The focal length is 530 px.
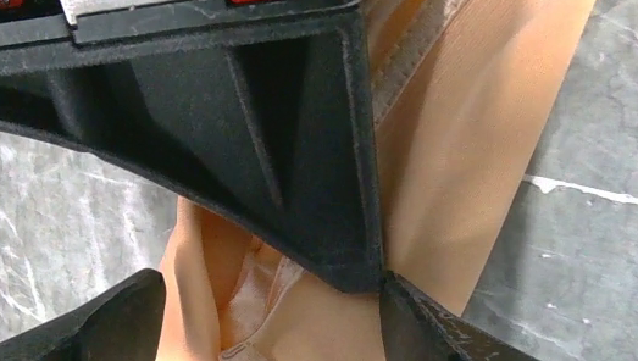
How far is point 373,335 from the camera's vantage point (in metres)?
0.15

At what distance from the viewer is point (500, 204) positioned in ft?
0.45

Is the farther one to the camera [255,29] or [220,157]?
[220,157]

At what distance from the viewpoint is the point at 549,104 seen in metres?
0.13

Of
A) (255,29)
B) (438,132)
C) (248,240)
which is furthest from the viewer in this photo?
(248,240)

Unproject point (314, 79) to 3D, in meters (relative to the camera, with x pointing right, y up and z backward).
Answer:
(-0.001, 0.020, -0.109)

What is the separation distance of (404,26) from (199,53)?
0.188 ft

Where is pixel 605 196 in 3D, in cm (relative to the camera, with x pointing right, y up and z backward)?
(7.1, -0.4, -13.4)

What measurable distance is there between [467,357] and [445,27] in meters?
0.08

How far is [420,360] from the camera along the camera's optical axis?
100 mm

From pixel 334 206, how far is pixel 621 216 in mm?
71

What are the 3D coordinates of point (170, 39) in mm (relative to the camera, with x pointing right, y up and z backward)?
(-25, 24, -89)

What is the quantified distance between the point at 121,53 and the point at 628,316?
13.3cm

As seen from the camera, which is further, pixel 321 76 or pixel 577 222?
pixel 577 222

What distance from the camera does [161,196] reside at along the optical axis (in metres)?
0.19

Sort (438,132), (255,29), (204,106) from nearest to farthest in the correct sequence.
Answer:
(255,29) < (204,106) < (438,132)

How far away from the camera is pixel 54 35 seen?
0.09 meters

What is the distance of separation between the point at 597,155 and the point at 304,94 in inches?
2.99

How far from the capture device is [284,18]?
8.7cm

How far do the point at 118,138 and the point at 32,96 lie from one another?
20mm

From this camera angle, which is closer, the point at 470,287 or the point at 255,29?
the point at 255,29

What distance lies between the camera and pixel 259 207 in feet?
0.42

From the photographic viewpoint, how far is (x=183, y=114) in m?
0.12
